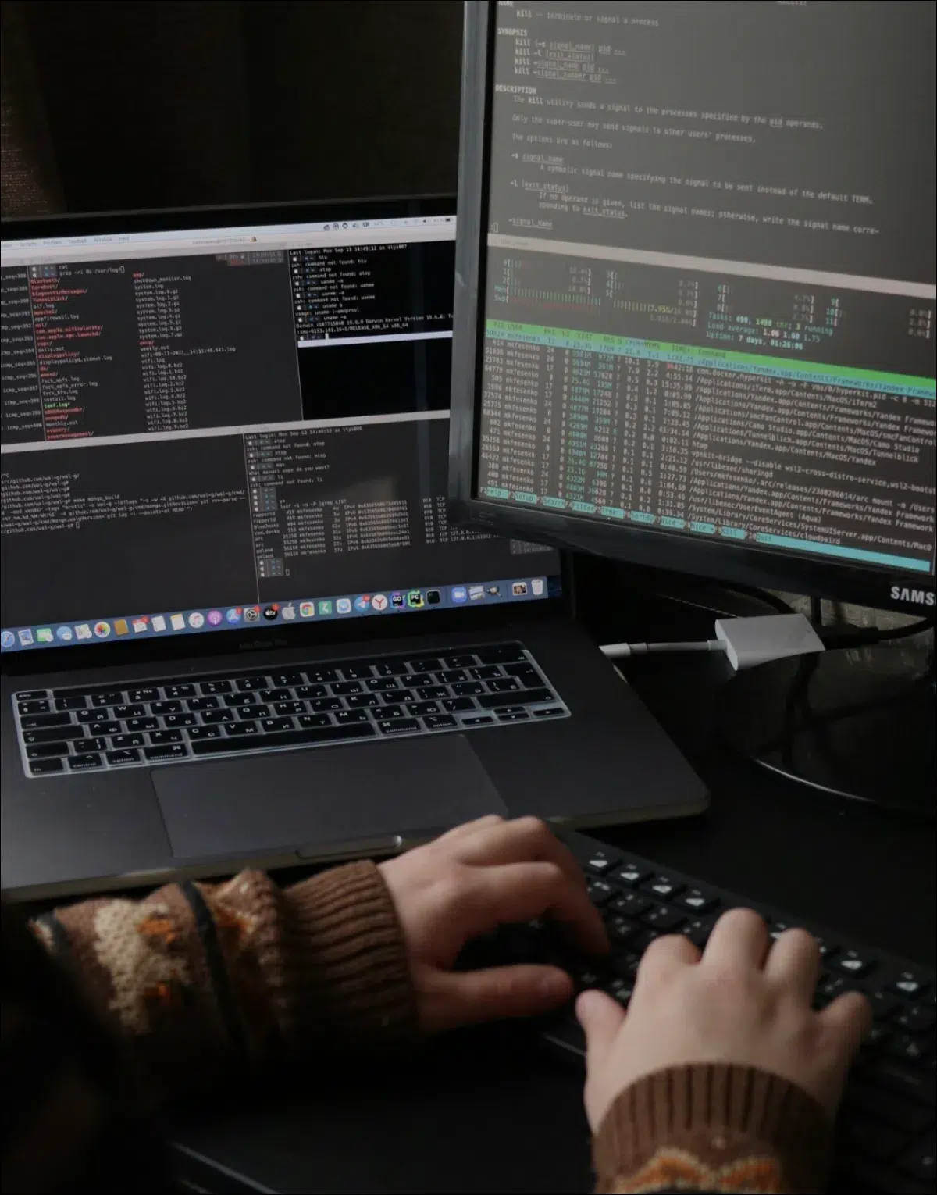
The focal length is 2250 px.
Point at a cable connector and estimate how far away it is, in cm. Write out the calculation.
Location: (766, 638)
Edges: (717, 638), (819, 636)
Size in the image = √((819 − 717)² + (638 − 636)²) = 102 px
True size ≈ 5.8 cm
Depth = focal length × true size / size in the image = 2250 × 5.8 / 102 = 127.9 cm
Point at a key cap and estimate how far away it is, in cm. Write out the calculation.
Location: (287, 740)
Edges: (194, 750), (373, 730)
Size in the image = √((373 − 194)² + (750 − 730)²) = 180 px
True size ≈ 9.4 cm
Depth = focal length × true size / size in the image = 2250 × 9.4 / 180 = 117.5 cm
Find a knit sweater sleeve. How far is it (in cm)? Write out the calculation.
Location: (240, 971)
Edges: (76, 978), (405, 963)
Size in the image = √((405 − 76)² + (978 − 963)²) = 329 px
True size ≈ 13.8 cm
Depth = focal length × true size / size in the image = 2250 × 13.8 / 329 = 94.4 cm
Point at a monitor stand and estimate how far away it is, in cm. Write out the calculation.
Location: (840, 724)
Edges: (721, 693), (934, 748)
Size in the image = √((934 − 721)² + (748 − 693)²) = 220 px
True size ≈ 11.5 cm
Depth = focal length × true size / size in the image = 2250 × 11.5 / 220 = 117.6 cm
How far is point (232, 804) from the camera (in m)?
1.11
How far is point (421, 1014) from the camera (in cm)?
94.6
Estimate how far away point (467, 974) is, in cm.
95.8
